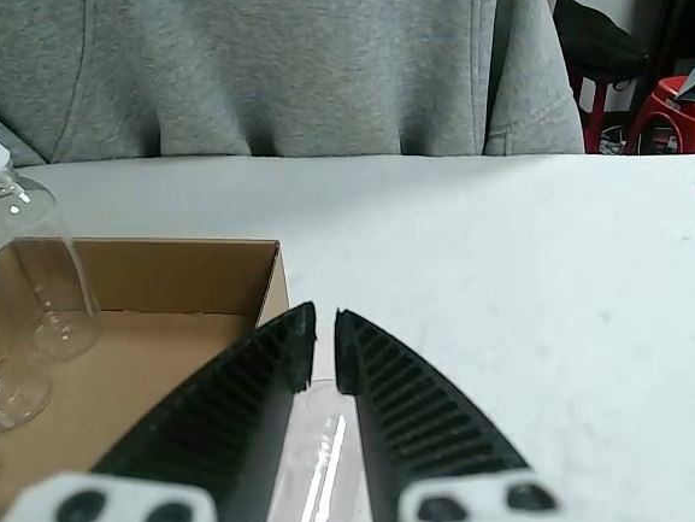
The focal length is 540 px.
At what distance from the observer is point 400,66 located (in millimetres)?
437

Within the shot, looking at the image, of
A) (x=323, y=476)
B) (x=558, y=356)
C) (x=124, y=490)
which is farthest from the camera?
(x=558, y=356)

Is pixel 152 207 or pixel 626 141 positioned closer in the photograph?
pixel 152 207

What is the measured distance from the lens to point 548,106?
17.69 inches

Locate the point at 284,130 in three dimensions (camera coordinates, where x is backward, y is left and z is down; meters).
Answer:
(-0.468, 0.054, -0.112)

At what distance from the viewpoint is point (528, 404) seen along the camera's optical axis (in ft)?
0.874

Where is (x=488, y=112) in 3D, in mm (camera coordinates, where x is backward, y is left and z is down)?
(-465, -121, -127)

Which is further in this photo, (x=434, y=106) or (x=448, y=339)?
(x=434, y=106)

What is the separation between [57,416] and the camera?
0.268 metres

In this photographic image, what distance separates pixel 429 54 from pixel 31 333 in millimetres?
336

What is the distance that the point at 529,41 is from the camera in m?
0.413

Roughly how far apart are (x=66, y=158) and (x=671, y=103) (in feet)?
5.799

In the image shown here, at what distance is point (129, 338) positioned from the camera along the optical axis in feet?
1.017

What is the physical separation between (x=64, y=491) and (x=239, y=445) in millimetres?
28

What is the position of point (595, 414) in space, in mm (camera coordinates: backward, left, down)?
(-261, -119, 73)

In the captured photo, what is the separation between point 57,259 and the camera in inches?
11.35

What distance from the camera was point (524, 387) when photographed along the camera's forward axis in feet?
0.904

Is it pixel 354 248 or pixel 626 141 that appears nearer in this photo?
pixel 354 248

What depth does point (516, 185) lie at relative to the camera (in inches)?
17.80

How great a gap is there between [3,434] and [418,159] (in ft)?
1.212

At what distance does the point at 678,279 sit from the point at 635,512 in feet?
0.597

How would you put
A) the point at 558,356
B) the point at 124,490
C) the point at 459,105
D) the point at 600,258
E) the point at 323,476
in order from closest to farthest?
the point at 124,490, the point at 323,476, the point at 558,356, the point at 600,258, the point at 459,105

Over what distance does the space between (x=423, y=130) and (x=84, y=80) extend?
275mm
